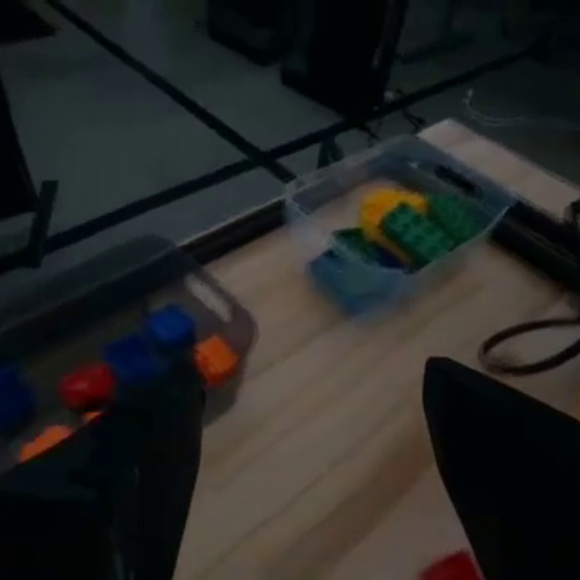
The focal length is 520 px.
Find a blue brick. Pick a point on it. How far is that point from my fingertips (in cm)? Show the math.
Where the fingertips would meet: pixel (319, 385), depth ~ 11.0 cm
Blue brick: pixel (168, 323), depth ~ 42.7 cm
Ahead = object depth - fingertip depth = 42.7 - 11.0 = 31.7 cm
Right of the fingertips ~ -9.4 cm
Down from the fingertips ~ 0.4 cm
Straight-line distance = sqrt(ahead**2 + right**2 + down**2) = sqrt(31.7**2 + (-9.4)**2 + 0.4**2) = 33.1 cm
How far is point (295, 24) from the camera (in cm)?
244.9
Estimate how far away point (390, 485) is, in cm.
37.9
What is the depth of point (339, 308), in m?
0.49
